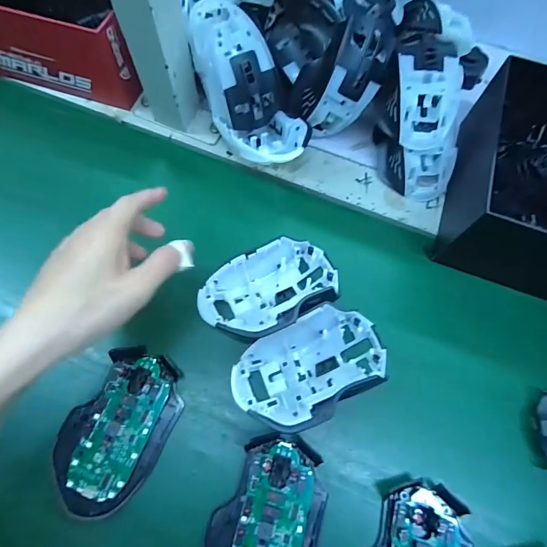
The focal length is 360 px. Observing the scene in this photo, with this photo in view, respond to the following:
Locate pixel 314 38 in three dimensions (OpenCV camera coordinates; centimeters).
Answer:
(3.9, -22.2, 33.4)

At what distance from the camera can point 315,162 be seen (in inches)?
14.66

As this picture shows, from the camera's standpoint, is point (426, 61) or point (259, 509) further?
point (426, 61)

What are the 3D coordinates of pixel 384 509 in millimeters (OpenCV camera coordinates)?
(80, 170, 266)

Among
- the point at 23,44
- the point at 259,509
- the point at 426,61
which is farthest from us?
the point at 23,44

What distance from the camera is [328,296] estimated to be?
29.4cm

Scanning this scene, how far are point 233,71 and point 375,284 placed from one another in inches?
9.65

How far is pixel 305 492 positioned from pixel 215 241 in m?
0.214

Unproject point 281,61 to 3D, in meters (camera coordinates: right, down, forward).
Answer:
(0.008, -0.211, 0.353)

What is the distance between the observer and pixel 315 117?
0.340 metres

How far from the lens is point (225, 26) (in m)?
0.317

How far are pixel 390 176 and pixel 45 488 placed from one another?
15.34 inches

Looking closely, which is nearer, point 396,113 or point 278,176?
point 396,113

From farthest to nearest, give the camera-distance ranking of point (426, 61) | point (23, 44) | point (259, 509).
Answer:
point (23, 44) → point (426, 61) → point (259, 509)

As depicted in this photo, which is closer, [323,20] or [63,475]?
[63,475]

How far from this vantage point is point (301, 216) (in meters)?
0.358

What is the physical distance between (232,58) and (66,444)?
339 mm

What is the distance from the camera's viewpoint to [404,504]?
0.870ft

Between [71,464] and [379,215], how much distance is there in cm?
33.1

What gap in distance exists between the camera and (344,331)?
0.951ft

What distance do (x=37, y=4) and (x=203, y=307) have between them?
42.8 centimetres

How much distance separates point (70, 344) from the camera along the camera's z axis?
19.9 cm

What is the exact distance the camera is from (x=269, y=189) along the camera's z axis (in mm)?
358
